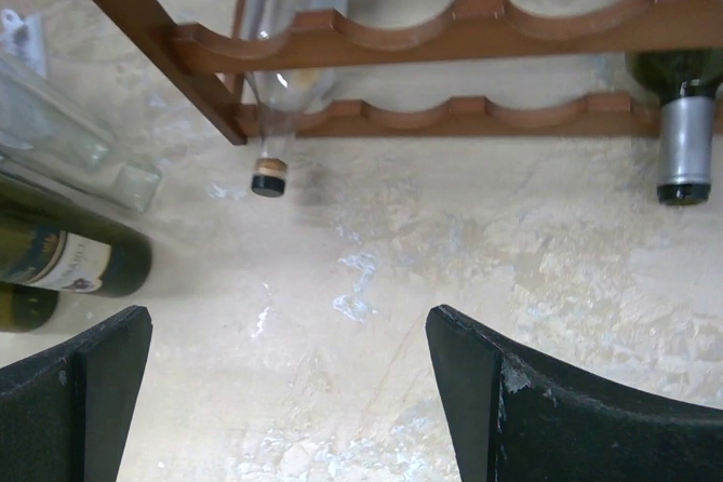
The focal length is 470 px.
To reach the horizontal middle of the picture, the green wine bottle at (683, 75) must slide left.
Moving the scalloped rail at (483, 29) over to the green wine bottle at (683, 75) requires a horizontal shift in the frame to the right.
